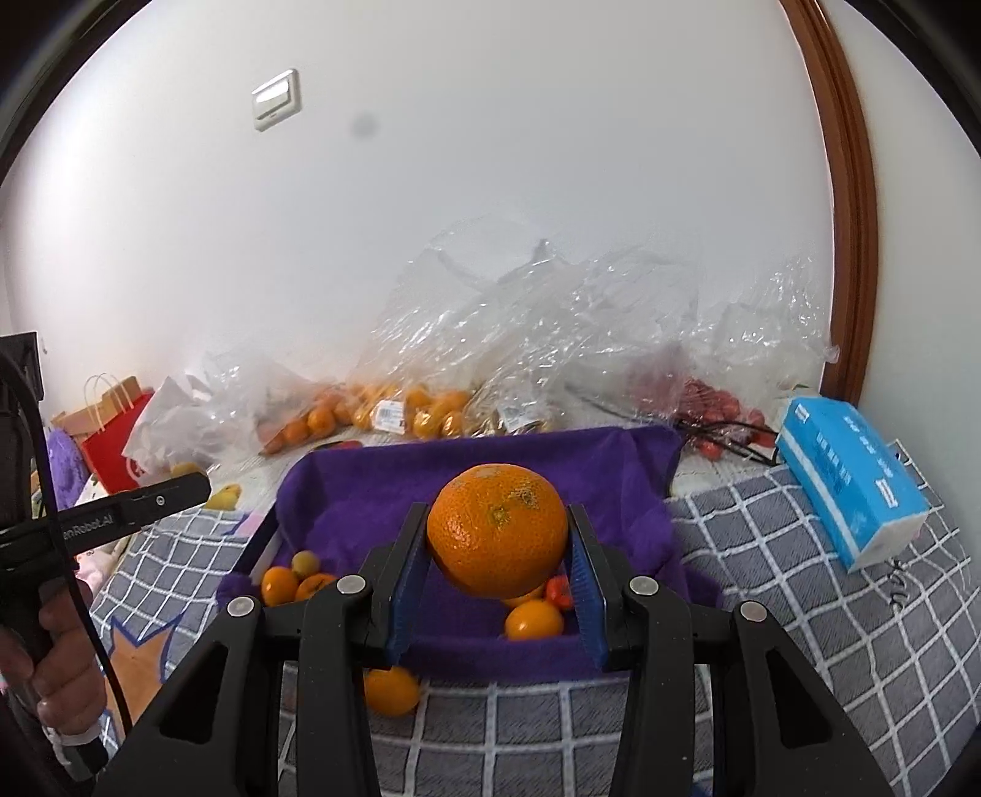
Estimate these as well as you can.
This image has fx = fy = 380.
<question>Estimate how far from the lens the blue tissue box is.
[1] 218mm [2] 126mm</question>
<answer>1</answer>
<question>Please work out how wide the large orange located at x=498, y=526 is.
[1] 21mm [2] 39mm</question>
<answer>2</answer>
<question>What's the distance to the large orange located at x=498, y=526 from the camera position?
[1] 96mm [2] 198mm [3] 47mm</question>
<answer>1</answer>
